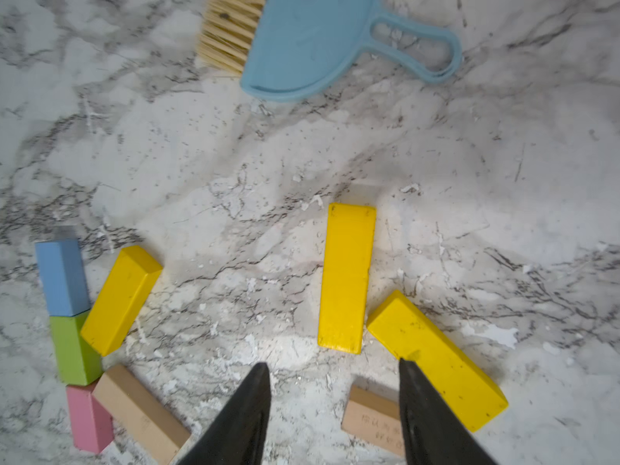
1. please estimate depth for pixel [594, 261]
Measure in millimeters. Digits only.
139
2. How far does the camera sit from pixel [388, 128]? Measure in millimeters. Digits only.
159
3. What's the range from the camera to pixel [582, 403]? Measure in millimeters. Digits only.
151
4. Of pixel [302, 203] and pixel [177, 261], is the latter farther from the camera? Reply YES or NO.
YES
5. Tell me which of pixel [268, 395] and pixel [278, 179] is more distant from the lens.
pixel [278, 179]
